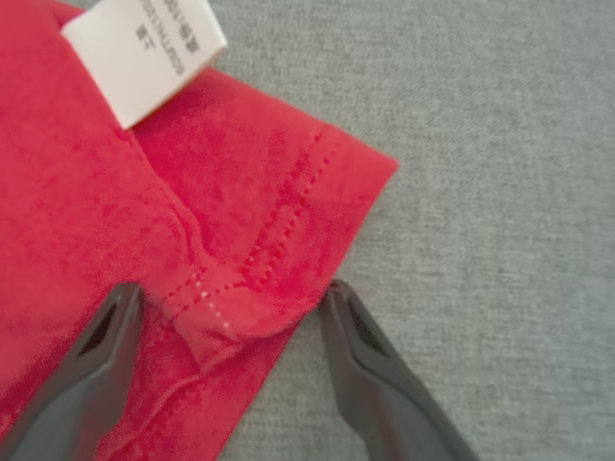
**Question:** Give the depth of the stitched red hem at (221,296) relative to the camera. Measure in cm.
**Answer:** 9.3

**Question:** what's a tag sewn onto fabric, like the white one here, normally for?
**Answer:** giving product or care info

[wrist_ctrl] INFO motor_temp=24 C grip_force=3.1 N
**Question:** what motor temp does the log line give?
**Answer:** 24 C

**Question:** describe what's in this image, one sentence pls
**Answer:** Two dark gripper fingers are at a folded edge of red stitched fabric with a white printed tag, lying on a grey textured surface.

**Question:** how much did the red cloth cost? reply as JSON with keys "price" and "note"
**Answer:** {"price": null, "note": "can't tell the price from a photo"}

